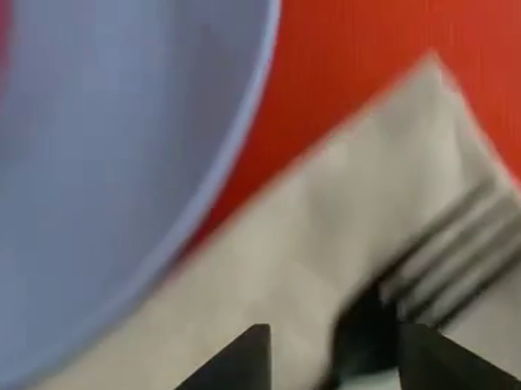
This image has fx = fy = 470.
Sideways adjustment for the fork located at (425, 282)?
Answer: Right: 3.2 cm
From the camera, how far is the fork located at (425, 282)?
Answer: 14.3 cm
